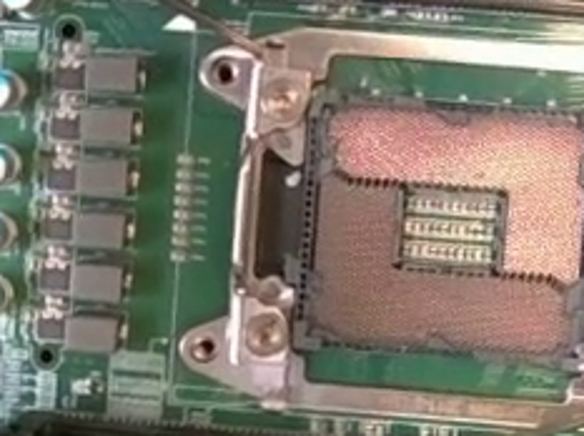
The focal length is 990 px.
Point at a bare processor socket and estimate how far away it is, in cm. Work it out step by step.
Location: (437, 216)
Edges: (441, 353), (457, 105)
Span in the image = √((457 − 441)² + (353 − 105)²) = 249 px
True span ≈ 5.0 cm
Depth = focal length × true span / span in the image = 990 × 5.0 / 249 = 19.9 cm
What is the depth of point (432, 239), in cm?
19.9
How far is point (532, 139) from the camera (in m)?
0.197
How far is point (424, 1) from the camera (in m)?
0.197
